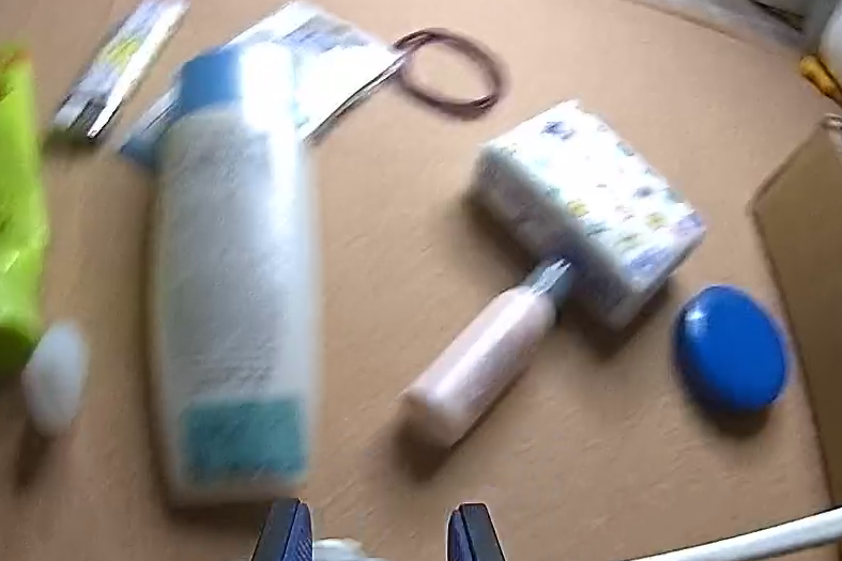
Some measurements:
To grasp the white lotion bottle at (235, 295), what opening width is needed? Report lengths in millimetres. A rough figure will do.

47mm

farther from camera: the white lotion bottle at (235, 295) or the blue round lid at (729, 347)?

The blue round lid

